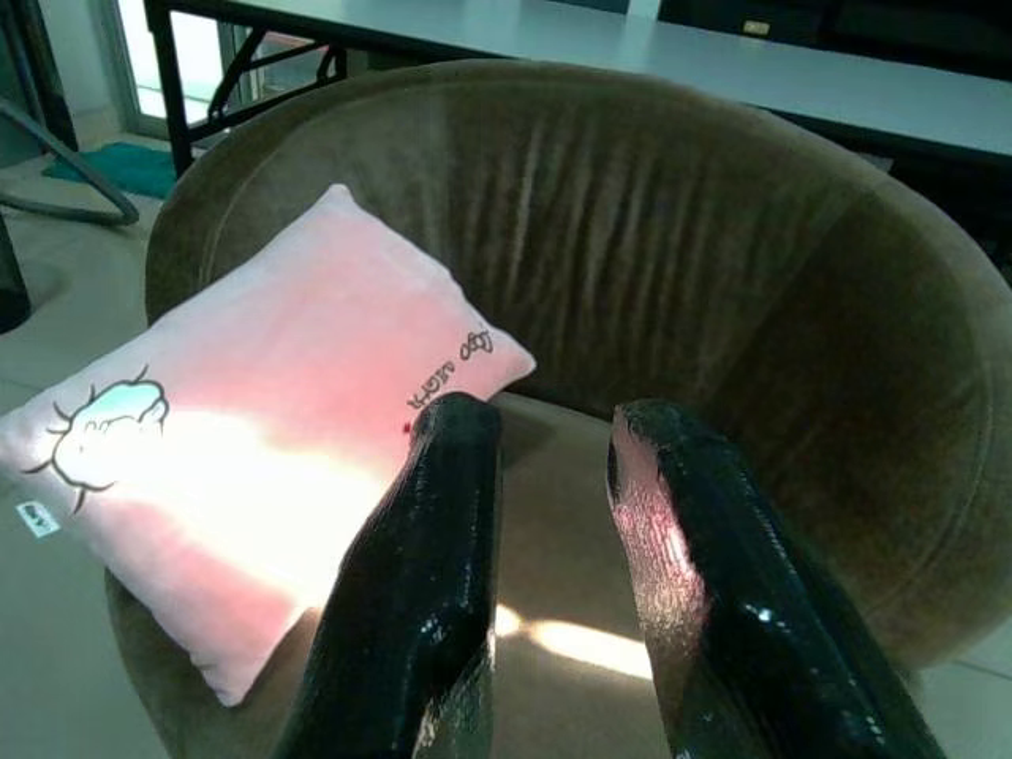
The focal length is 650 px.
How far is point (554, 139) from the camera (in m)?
0.73
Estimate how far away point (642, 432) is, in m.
0.09
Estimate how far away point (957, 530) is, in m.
0.51
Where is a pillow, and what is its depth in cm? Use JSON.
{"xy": [219, 454], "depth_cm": 47.0}
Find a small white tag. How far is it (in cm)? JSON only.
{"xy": [33, 513], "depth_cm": 45.6}
